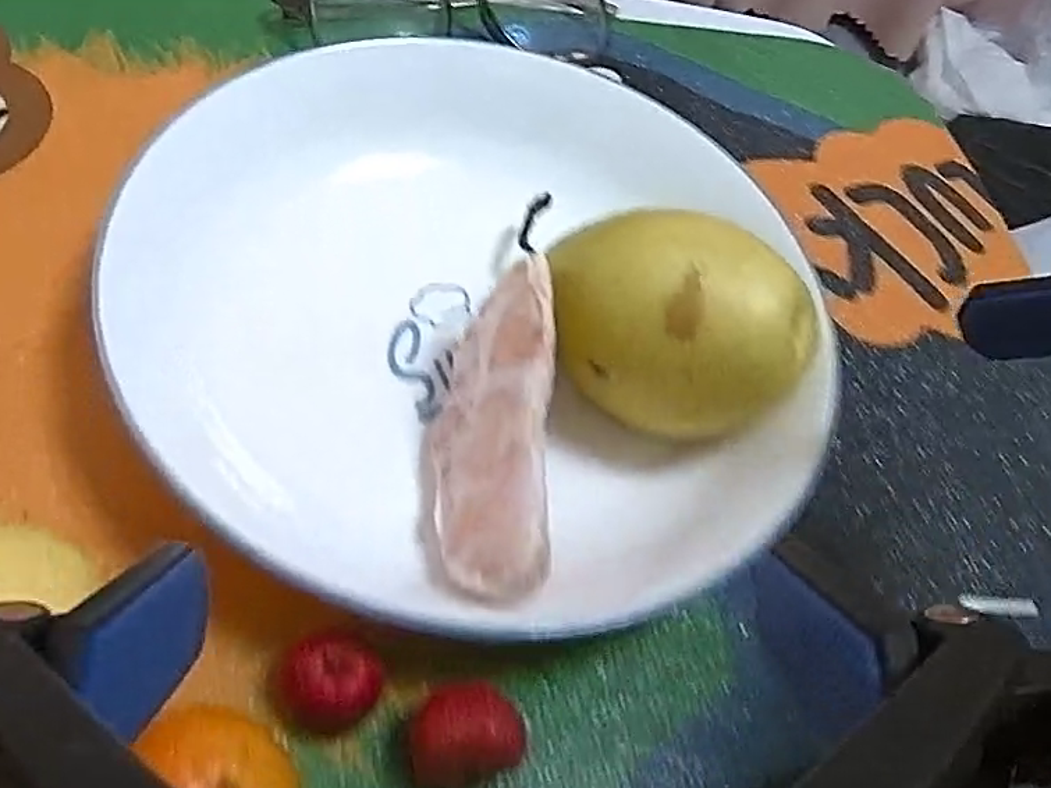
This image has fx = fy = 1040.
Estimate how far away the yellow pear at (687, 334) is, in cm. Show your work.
Actual size ≈ 6.0 cm
Opposite edges: (676, 211), (697, 438)
Apparent size = √((697 − 676)² + (438 − 211)²) = 228 px
Depth = focal length × actual size ÷ apparent size = 1040 × 6.0 ÷ 228 = 27.4 cm
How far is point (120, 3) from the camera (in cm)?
39.1
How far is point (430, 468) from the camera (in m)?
0.275
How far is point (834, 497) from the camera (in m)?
0.301
